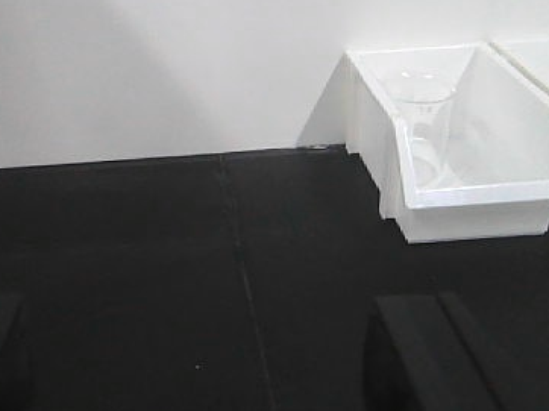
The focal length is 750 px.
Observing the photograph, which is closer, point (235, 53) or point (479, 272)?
point (479, 272)

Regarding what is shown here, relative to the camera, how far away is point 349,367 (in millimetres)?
566

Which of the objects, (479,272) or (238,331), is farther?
(479,272)

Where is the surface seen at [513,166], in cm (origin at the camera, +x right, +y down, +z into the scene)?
(22.4, -3.8, 73.3)

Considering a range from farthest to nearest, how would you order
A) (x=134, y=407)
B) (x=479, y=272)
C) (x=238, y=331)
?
1. (x=479, y=272)
2. (x=238, y=331)
3. (x=134, y=407)

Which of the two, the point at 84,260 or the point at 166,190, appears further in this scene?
the point at 166,190

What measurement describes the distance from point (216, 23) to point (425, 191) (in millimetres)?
285

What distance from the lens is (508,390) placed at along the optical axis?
95mm

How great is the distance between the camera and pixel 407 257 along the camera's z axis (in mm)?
684

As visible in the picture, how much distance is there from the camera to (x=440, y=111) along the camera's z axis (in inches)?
32.43

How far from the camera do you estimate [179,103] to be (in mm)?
812

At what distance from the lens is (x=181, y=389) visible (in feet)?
1.783

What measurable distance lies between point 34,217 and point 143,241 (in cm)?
12.4

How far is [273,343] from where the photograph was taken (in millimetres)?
587

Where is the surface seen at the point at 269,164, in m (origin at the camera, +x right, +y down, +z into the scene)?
(-0.006, -0.045, 0.825)

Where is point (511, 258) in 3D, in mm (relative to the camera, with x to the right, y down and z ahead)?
(205, 45, 683)

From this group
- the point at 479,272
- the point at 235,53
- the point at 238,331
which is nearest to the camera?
the point at 238,331

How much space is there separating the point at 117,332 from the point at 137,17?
337 mm

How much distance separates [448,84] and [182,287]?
382 mm

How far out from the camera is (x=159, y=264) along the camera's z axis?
66.9 cm

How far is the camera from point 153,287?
64.1cm

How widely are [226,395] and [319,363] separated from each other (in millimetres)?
75

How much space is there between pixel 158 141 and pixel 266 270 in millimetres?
245
